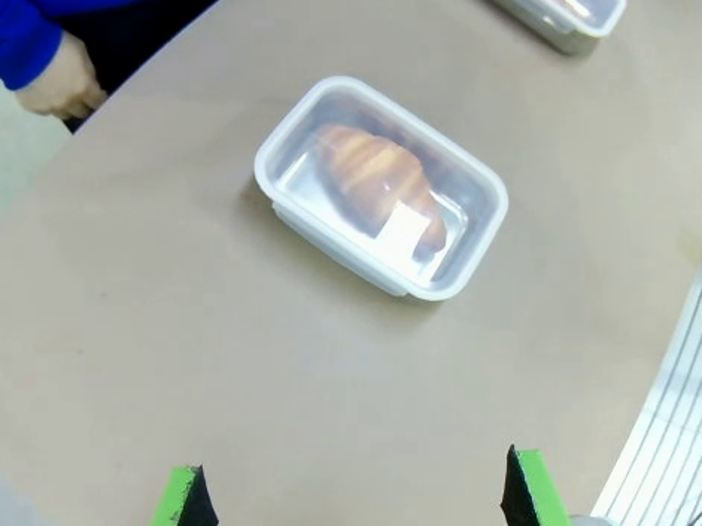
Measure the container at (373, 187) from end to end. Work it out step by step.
Physical span ~ 19.5 cm
Endpoints: (279, 124), (480, 258)
Apparent span = sqrt((480 - 279)**2 + (258 - 124)**2) = 242 px
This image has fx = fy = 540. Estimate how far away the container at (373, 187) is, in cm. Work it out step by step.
Depth = focal length * physical span / apparent span = 540 * 19.5 / 242 = 43.5 cm
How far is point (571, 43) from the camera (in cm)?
53.4
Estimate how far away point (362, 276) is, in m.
0.459
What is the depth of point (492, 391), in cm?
46.2
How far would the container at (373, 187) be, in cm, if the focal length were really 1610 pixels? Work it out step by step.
Depth = focal length * physical span / apparent span = 1610 * 19.5 / 242 = 129.7 cm
